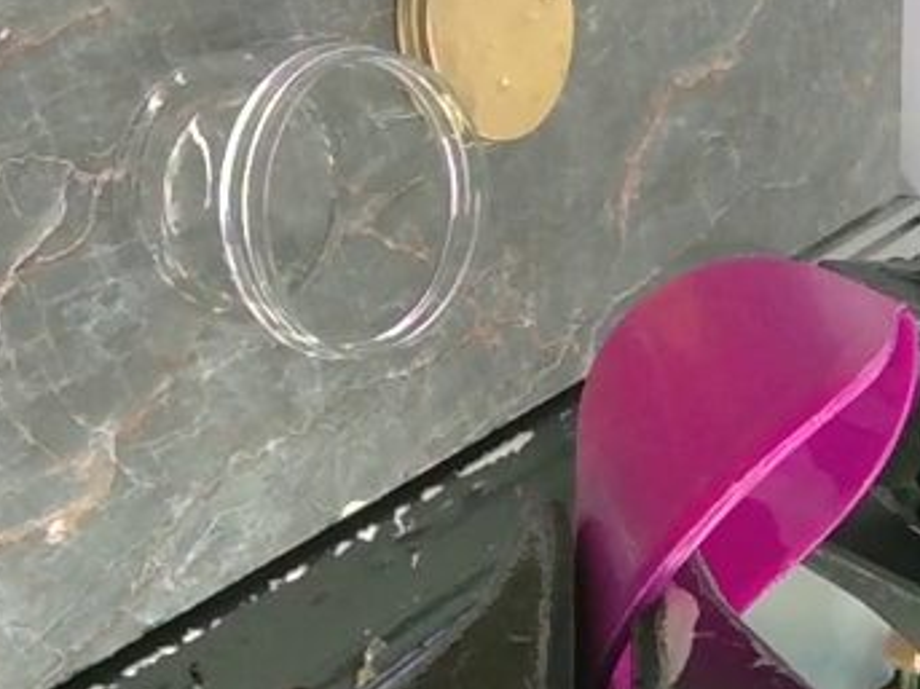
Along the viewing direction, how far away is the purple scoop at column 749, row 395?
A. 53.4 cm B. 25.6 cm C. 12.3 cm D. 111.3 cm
C
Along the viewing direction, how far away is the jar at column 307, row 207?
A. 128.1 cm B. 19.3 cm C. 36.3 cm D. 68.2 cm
C
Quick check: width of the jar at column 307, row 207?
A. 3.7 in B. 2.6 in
A
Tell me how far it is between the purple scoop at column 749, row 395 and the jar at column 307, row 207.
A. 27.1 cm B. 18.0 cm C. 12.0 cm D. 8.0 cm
A
